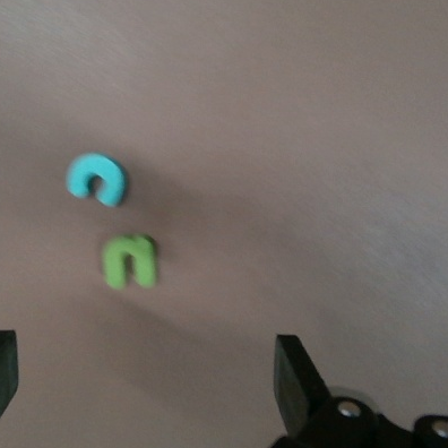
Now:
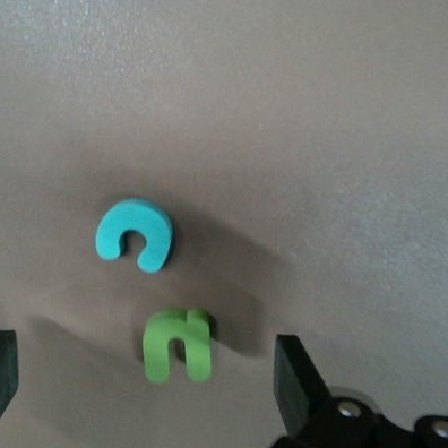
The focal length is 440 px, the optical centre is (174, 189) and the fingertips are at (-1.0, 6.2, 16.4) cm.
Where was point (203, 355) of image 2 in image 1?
[147, 266]
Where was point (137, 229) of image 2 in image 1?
[97, 172]
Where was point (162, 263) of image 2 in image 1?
[118, 201]
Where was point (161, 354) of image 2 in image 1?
[116, 265]
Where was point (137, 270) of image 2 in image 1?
[100, 206]
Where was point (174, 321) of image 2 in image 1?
[126, 242]
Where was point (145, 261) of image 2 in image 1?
[105, 198]
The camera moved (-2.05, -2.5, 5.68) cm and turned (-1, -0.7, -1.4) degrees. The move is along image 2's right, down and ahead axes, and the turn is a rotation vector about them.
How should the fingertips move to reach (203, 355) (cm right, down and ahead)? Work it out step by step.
Same point in image 1: (147, 266)
Lens distortion: small
With the camera's turn undone = (147, 266) rotated by (1, 0.7, 1.4) degrees = (151, 257)
Shift in y = 257 - 355 = -98 px
Pixels from centre = 257 - 189 = 68 px
Depth = (focal length * move down - pixels from centre * move ahead) / shift = (440 * (-2.5) - 68 * 5.68) / (-98) = (-1100 - 386.24) / (-98) = -1486.24 / (-98) = 15.2 cm
Right of the camera = (x - centre x) * depth / focal length = (203 - 174) * 15.2 / 440 = 1.0 cm
Down from the camera = (y - centre y) * depth / focal length = (355 - 189) * 15.2 / 440 = 5.7 cm
Offset = (right, down, depth) - fingertips = (1.0, 5.7, 15.2) - (-1.0, 6.2, 16.4) = (2.0, -0.5, -1.2) cm
Is that point where the fingertips would close? maybe
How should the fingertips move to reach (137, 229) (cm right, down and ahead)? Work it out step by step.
Same point in image 1: (97, 172)
Lens distortion: small
With the camera's turn undone = (97, 172) rotated by (1, 0.7, 1.4) degrees = (103, 163)
Shift in y = 163 - 229 = -66 px
Pixels from centre = 163 - 189 = -26 px
Depth = (focal length * move down - pixels from centre * move ahead) / shift = (440 * (-2.5) - (-26) * 5.68) / (-66) = (-1100 - (-147.68)) / (-66) = -952.32 / (-66) = 14.4 cm
Right of the camera = (x - centre x) * depth / focal length = (137 - 174) * 14.4 / 440 = -1.2 cm
Down from the camera = (y - centre y) * depth / focal length = (229 - 189) * 14.4 / 440 = 1.3 cm
Offset = (right, down, depth) - fingertips = (-1.2, 1.3, 14.4) - (-1.0, 6.2, 16.4) = (-0.2, -4.9, -2.0) cm
Is that point where the fingertips would close? no
